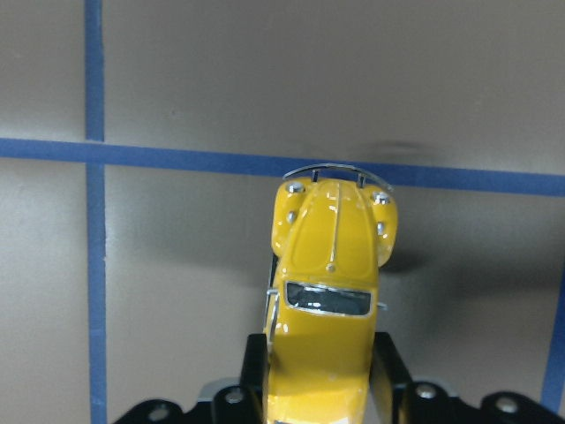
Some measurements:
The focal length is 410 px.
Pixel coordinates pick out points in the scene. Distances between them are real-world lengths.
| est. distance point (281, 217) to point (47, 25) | 0.160m |
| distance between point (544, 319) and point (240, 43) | 0.200m |
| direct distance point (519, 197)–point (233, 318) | 0.155m |
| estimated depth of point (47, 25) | 0.205m |
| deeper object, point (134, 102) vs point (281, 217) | point (134, 102) |
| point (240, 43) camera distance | 0.197m |
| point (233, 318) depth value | 0.218m |
